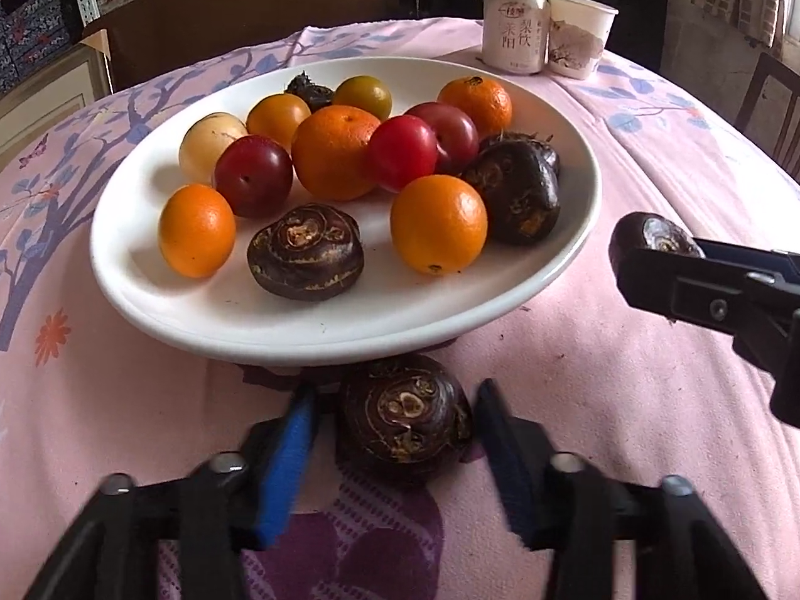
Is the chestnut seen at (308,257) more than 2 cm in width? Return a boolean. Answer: True
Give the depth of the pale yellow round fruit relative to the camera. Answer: Its depth is about 18 cm.
